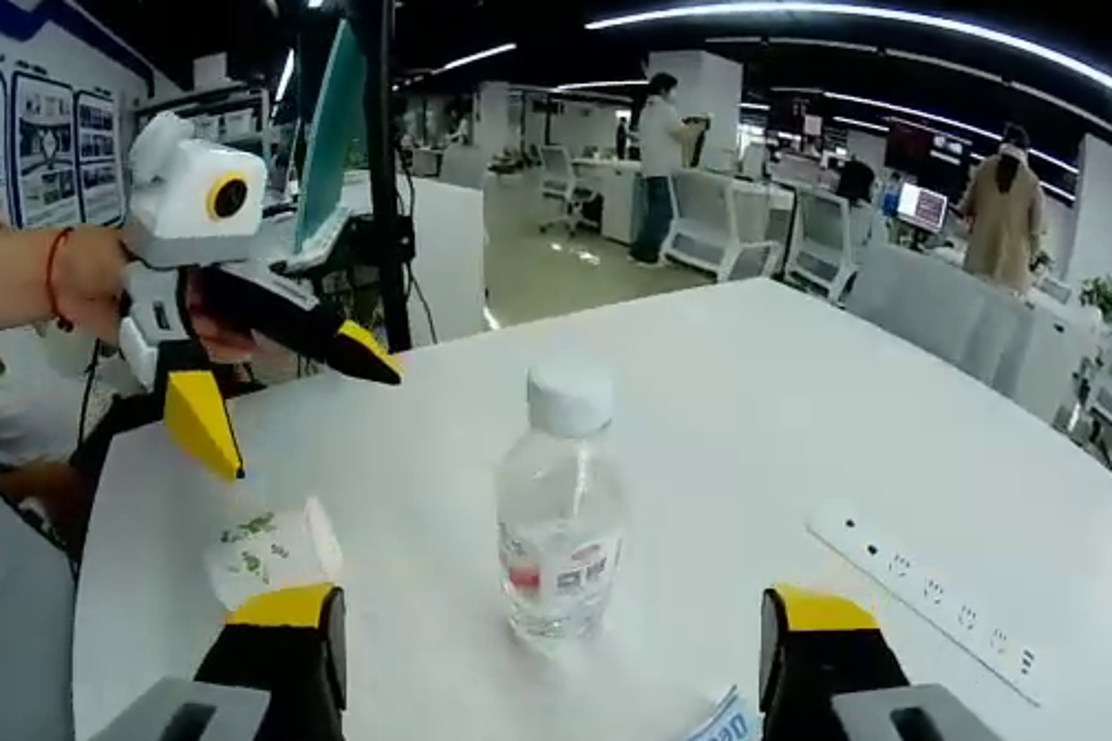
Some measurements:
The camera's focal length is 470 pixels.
Can you estimate how wide the bottle seen at (559, 477) actually is?
A) 2.1 in
B) 1.4 in
=> A) 2.1 in
Any idea how wide the cap seen at (570, 393) is?
A) 1.2 in
B) 1.8 in
=> A) 1.2 in
How far is the bottle seen at (559, 477) from where the picture was taken?
A) 6.9 in
B) 4.5 in
=> A) 6.9 in
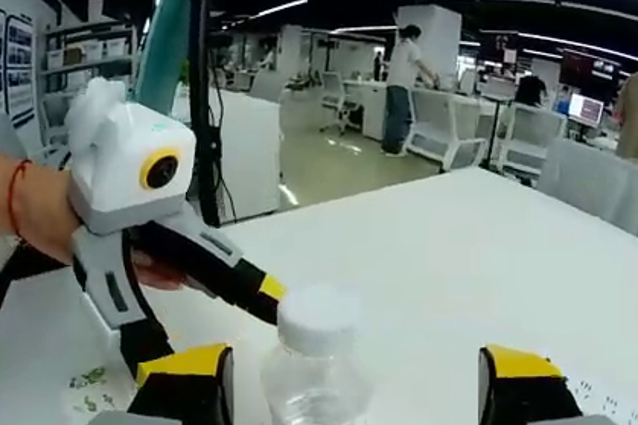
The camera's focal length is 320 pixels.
How far is the bottle seen at (317, 392) from where the picture was taken?
A) 5.0 in
B) 1.7 in
C) 2.9 in
=> A) 5.0 in
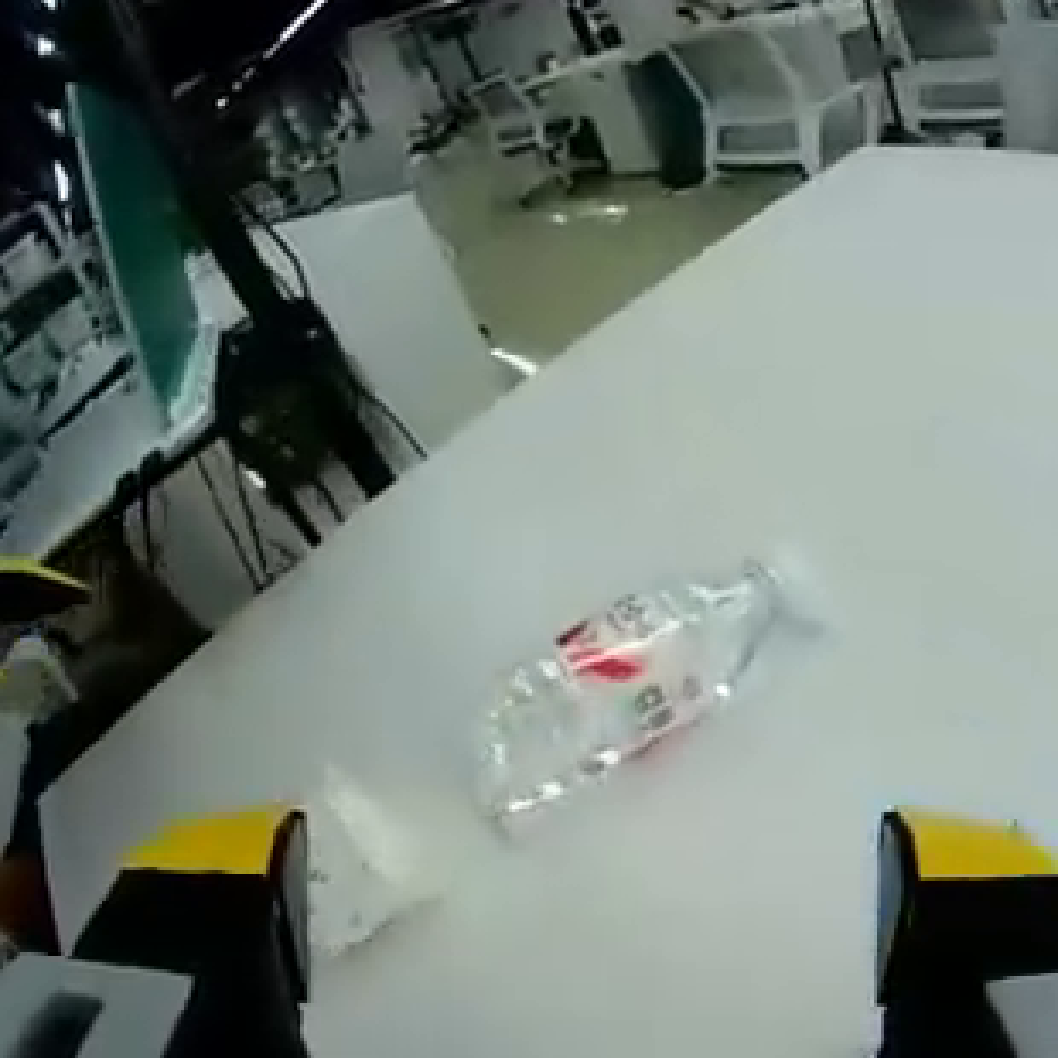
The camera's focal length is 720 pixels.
How far is the bottle seen at (643, 670) from where the picture was taken?
A) 10.9 in
B) 20.3 in
=> A) 10.9 in
